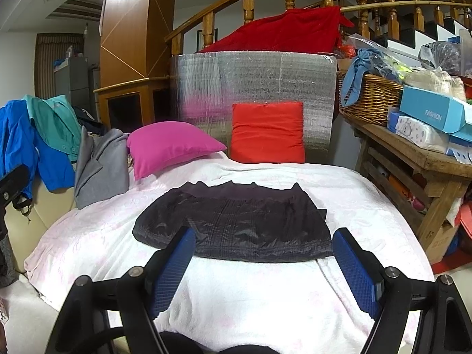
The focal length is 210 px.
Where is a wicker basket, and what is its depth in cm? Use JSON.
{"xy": [380, 93], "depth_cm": 71.6}
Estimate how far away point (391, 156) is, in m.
1.00
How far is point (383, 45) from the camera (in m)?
1.02
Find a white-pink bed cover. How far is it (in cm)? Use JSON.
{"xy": [298, 309], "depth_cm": 34.5}
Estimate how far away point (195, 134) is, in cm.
83.2
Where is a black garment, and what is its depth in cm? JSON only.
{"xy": [251, 222], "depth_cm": 49.3}
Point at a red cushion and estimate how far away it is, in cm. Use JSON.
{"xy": [268, 132], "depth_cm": 109.4}
